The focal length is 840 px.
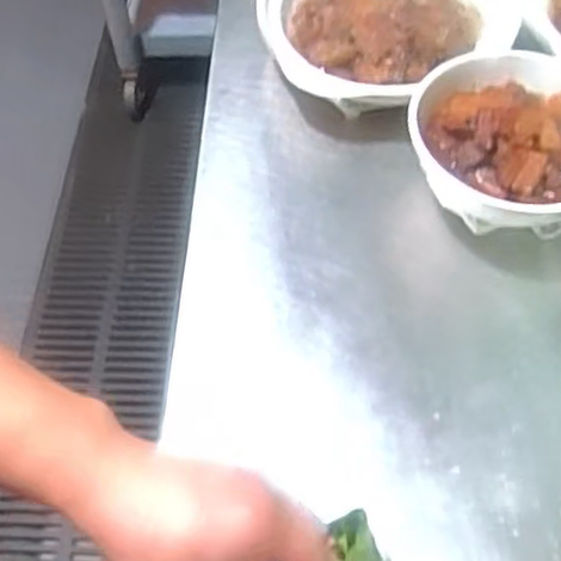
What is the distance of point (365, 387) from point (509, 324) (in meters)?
0.13

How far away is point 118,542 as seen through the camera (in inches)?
16.34

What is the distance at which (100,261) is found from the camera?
179.6 cm

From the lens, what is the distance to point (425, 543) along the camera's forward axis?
58.9 cm

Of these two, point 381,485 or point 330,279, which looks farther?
point 330,279

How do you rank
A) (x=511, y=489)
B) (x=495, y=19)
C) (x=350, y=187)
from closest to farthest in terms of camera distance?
(x=511, y=489), (x=350, y=187), (x=495, y=19)

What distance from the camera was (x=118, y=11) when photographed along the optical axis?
5.746 ft

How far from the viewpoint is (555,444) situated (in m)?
0.62

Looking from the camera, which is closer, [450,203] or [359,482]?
[359,482]

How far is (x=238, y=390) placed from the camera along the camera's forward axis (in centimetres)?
65.1

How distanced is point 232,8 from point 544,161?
1.389ft

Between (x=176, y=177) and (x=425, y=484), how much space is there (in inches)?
52.67

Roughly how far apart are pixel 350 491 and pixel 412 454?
0.172 feet

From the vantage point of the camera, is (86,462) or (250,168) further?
(250,168)

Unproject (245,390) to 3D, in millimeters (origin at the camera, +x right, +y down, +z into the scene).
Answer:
(-27, 83, 651)

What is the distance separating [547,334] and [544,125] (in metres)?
0.17

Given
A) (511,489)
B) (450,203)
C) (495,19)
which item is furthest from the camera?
(495,19)

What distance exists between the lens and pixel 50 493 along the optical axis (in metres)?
0.41

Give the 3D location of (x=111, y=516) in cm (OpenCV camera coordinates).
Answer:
(-8.1, 11.2, 41.3)

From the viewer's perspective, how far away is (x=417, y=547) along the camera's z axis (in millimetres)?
589

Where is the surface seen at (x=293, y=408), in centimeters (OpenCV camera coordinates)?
(0.9, 9.6, 64.4)

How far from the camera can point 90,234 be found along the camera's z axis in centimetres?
180.0

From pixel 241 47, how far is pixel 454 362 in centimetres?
41.2
